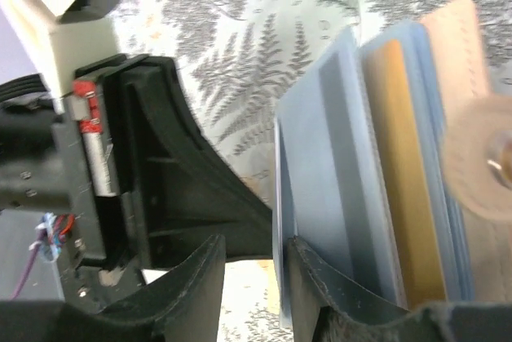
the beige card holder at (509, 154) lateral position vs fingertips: 0.07 meters right
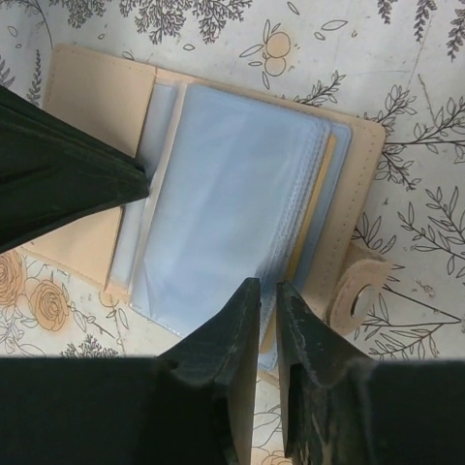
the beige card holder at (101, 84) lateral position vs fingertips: 0.08 meters left
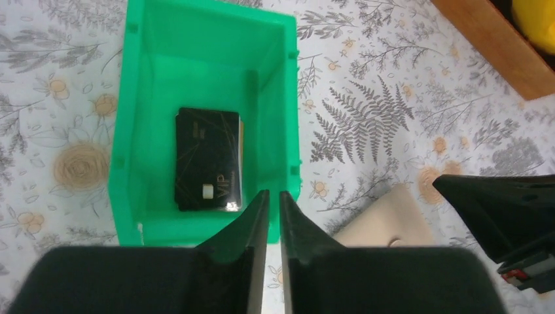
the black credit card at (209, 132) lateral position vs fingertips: 0.06 meters left
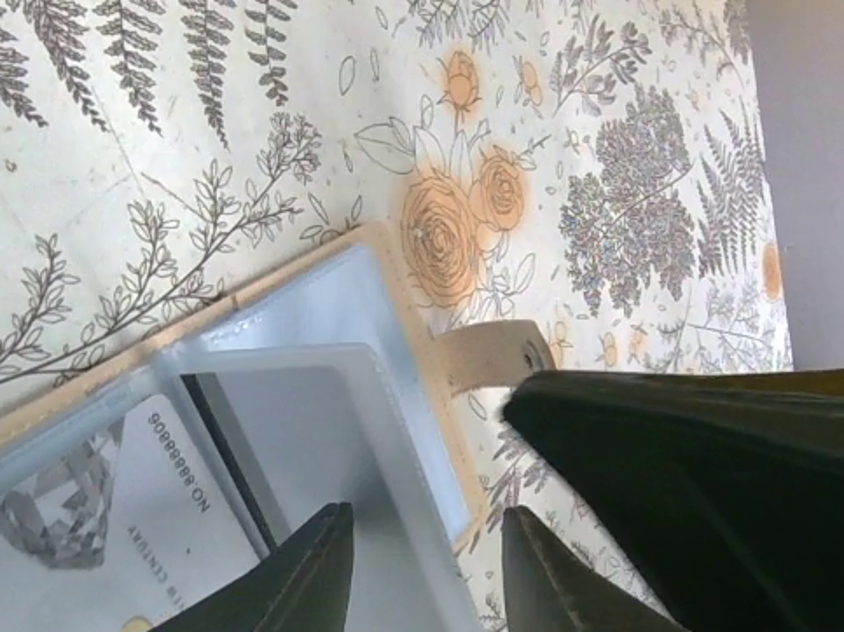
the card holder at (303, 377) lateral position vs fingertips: 0.02 meters left
